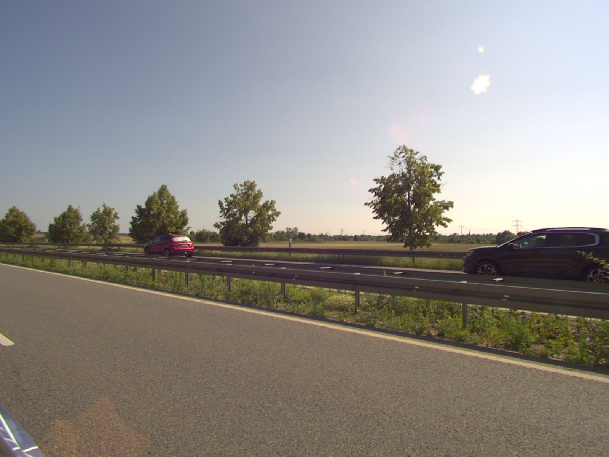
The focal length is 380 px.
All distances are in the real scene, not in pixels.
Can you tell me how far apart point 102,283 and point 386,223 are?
52.6 ft

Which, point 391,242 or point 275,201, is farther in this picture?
point 275,201

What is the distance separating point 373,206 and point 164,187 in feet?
90.5

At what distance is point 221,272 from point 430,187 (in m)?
14.4

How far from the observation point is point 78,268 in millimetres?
17337

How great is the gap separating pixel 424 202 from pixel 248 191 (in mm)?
16331

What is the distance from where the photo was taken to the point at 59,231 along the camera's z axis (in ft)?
197

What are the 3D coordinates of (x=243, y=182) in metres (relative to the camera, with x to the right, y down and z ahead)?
(-5.25, -3.92, 32.93)

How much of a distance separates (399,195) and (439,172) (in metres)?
2.73

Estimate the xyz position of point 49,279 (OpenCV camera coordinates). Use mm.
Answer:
(-8654, 1677, 12809)

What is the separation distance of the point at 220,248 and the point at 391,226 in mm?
12397

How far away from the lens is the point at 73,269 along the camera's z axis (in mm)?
17239

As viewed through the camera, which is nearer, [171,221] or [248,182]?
[248,182]

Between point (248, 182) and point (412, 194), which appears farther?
point (248, 182)

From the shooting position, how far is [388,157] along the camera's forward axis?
2281 centimetres

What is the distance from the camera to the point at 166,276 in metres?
12.9

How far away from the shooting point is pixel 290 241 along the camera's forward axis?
2306cm

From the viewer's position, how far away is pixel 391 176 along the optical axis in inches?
891

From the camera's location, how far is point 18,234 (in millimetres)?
79006

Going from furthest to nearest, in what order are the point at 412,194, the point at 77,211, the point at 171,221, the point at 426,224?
the point at 77,211 → the point at 171,221 → the point at 412,194 → the point at 426,224

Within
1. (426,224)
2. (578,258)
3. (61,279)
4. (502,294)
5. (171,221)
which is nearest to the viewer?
(502,294)

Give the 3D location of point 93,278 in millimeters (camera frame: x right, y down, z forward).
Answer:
(-7354, 1680, 13194)

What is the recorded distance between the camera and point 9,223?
7764 centimetres
